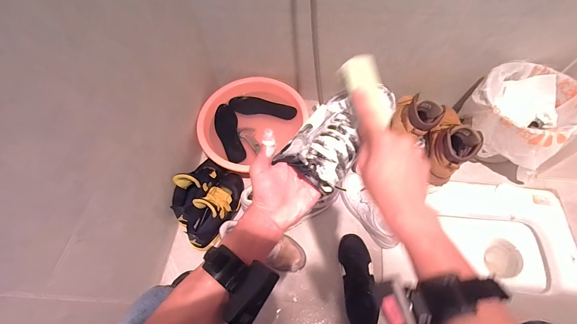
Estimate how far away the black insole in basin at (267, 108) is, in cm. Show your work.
Edge pixels: (228, 103), (297, 111)
True size ≈ 25.4 cm
Size in pixels = √((297 - 228)² + (111 - 103)²) = 69 px
Focal length ≈ 270 px
Distance from the camera = focal length × true size / size in pixels = 270 × 25.4 / 69 = 99.4 cm
